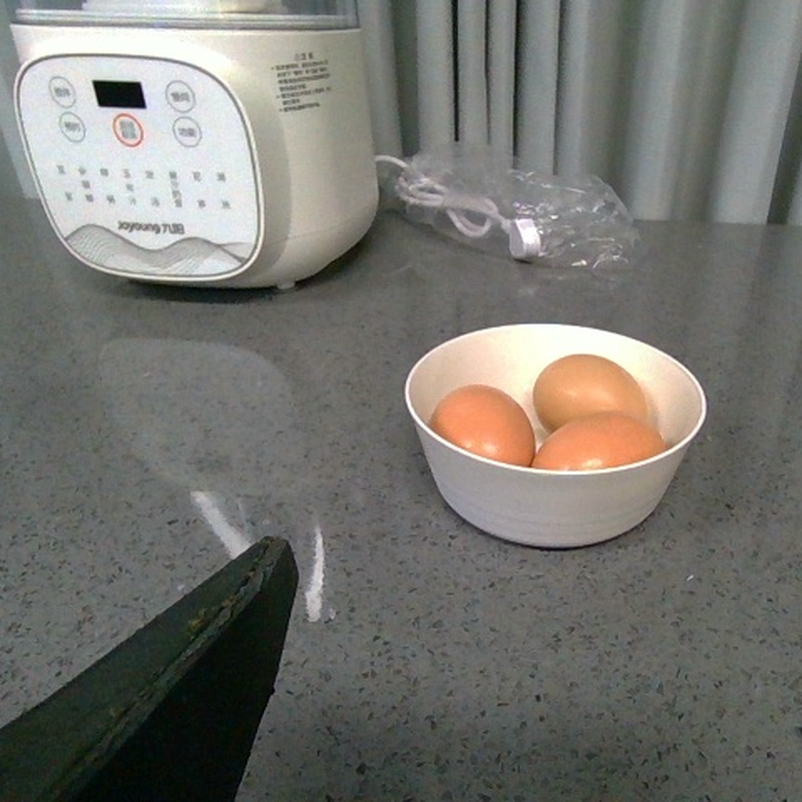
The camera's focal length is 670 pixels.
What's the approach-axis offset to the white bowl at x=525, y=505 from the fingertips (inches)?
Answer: 4.2 inches
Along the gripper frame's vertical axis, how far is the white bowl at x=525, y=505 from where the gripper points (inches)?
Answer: 2.9 inches down
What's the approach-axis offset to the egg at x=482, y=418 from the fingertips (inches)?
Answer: 5.7 inches
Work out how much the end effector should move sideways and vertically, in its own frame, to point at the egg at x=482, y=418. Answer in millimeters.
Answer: 15 millimeters left, 61 millimeters down
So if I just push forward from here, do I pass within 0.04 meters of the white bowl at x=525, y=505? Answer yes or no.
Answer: No
